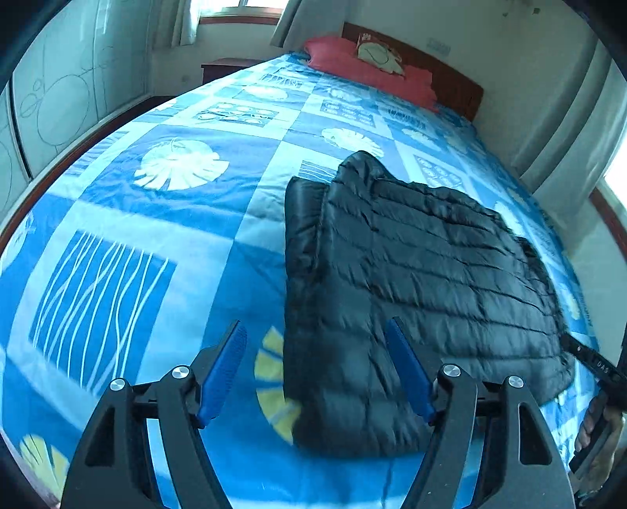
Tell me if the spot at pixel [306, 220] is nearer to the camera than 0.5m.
yes

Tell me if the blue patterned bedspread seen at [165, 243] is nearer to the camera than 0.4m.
yes

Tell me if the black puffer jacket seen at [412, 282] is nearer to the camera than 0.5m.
yes

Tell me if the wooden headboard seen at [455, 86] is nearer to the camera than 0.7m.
no

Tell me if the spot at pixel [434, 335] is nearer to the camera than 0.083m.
no

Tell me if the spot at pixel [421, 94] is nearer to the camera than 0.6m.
no

